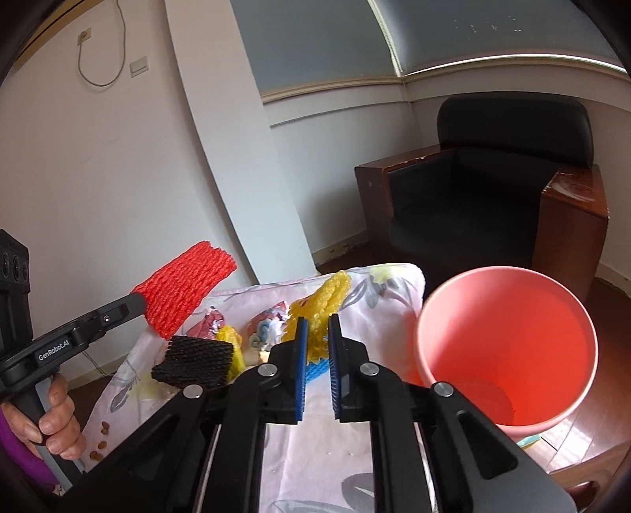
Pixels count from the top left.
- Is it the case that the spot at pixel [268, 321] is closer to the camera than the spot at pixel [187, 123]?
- yes
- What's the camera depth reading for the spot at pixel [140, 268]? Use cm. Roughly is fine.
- approx. 95 cm
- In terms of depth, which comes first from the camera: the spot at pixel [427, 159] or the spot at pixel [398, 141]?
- the spot at pixel [427, 159]
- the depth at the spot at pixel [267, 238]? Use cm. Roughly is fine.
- approx. 105 cm
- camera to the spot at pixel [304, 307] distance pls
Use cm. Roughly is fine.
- approx. 14 cm
